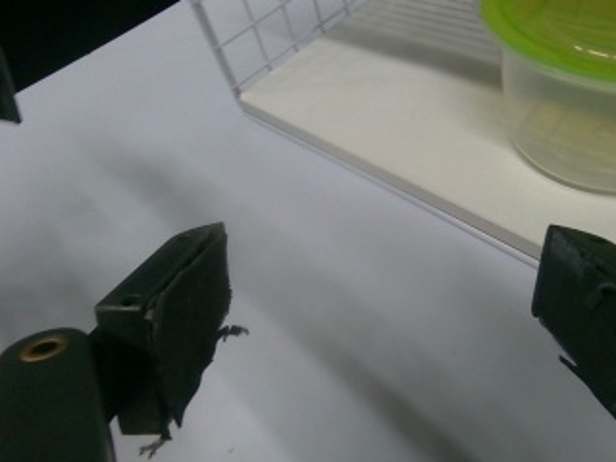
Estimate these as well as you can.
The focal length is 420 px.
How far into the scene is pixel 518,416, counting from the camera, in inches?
It's about 5.2 inches away.
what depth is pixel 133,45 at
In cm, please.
Roughly 38.4 centimeters.
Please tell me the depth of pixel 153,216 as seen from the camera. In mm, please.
About 236 millimeters from the camera.
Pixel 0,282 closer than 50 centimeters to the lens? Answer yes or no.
Yes
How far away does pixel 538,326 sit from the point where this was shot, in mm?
I'd estimate 147 millimeters.
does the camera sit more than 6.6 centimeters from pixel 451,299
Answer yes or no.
Yes
